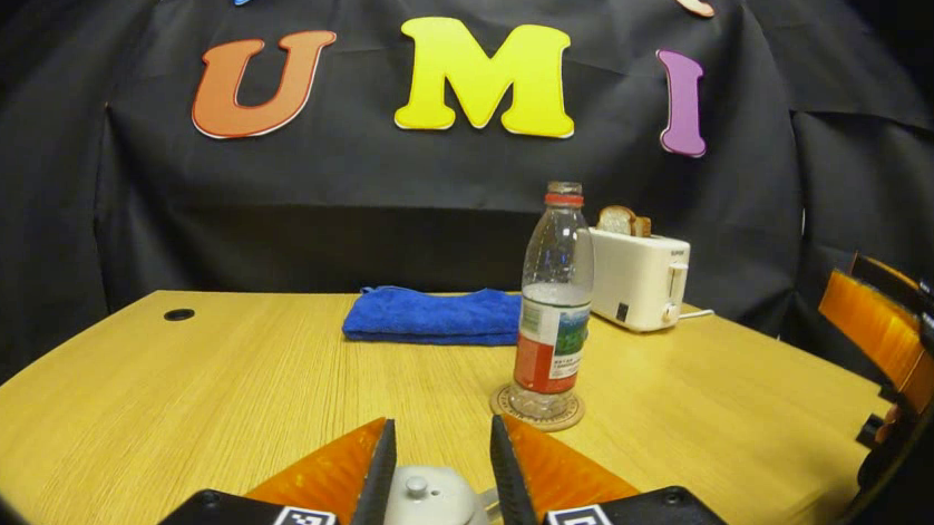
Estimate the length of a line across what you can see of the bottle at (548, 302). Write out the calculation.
Physical size ≈ 5.0 cm
Edge pixels: (522, 299), (589, 307)
Size in pixels = sqrt((589 - 522)^2 + (307 - 299)^2) = 67 px
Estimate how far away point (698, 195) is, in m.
0.628
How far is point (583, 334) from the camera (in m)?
0.257
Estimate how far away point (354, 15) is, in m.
0.540
